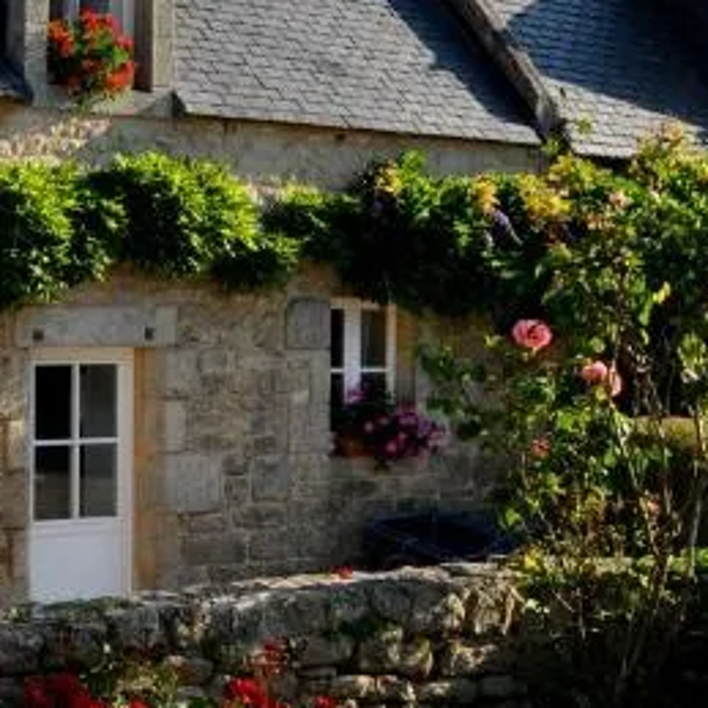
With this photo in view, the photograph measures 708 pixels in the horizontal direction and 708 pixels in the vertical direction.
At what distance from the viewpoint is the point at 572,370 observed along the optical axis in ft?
30.3

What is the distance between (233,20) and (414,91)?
51.6 inches

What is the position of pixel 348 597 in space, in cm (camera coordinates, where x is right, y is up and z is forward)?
(-2, -96, 830)

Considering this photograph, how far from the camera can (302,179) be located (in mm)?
12740

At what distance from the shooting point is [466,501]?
1368 centimetres

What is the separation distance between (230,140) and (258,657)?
16.8 ft

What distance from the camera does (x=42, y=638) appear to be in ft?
24.5

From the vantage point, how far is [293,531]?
502 inches

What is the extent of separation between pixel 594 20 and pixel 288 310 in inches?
169

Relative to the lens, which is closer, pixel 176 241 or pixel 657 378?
pixel 657 378

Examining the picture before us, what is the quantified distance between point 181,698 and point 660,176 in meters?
3.38

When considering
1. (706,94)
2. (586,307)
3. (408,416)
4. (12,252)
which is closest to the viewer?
(586,307)

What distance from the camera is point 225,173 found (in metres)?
12.2

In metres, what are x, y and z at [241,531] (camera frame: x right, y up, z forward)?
(-0.67, -1.06, 12.50)

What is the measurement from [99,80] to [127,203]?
2.34ft

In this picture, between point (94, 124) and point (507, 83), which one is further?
point (507, 83)

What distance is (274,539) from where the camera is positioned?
12.6 meters

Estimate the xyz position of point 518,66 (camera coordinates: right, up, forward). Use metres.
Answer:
(1.11, 1.94, 14.11)

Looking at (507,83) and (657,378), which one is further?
(507,83)

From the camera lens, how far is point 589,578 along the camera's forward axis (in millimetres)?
8940

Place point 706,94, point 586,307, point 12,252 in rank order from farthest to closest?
point 706,94
point 12,252
point 586,307

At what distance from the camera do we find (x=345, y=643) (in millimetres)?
8289

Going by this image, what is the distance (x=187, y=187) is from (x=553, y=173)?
295 centimetres
